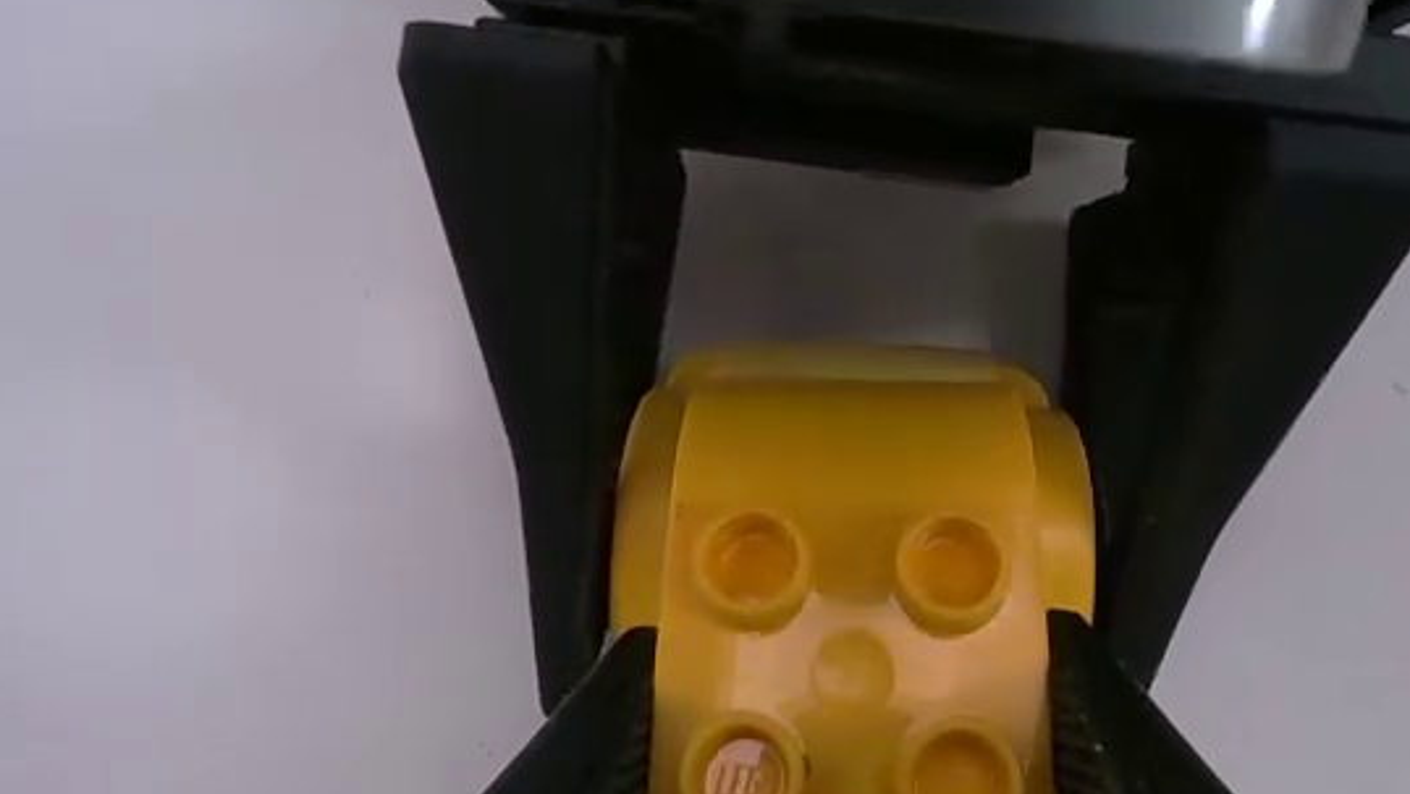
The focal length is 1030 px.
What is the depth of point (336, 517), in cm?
14.3
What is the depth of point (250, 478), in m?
0.145
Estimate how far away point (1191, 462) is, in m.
0.107
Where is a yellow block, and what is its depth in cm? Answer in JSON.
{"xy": [855, 528], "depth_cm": 8.7}
